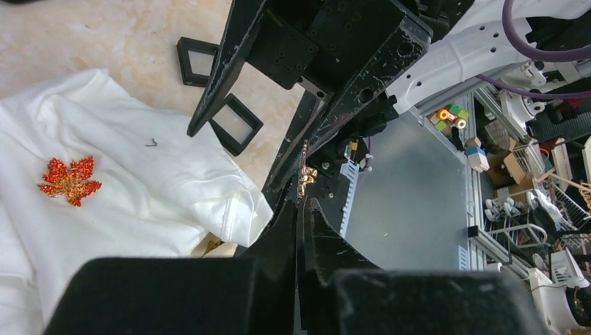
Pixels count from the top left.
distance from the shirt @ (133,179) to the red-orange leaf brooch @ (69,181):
5 cm
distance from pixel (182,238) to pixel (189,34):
32 cm
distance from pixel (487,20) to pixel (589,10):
13 cm
